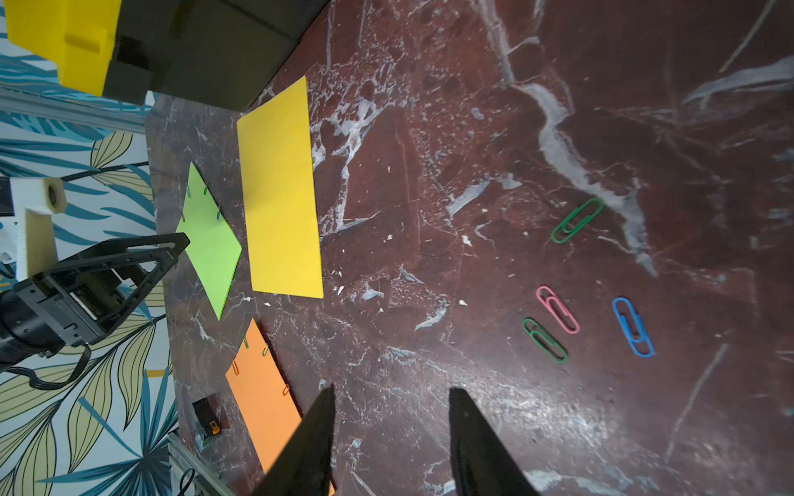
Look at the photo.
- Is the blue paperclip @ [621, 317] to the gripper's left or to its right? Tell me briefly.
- It's right for the blue paperclip @ [621, 317].
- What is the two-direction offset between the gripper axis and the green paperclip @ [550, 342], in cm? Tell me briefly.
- Go 9.1 centimetres to the right and 3.0 centimetres down.
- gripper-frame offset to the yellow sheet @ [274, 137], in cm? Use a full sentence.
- Move 13.6 centimetres to the left, 4.7 centimetres up and 27.5 centimetres forward.
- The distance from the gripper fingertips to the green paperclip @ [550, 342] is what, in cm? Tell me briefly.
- Close to 11.1 centimetres.
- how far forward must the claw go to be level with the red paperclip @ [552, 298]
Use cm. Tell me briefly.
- Something like 6.7 centimetres.
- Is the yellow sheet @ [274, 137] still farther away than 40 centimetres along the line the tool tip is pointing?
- nope
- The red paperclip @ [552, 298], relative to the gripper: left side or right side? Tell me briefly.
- I'm going with right.
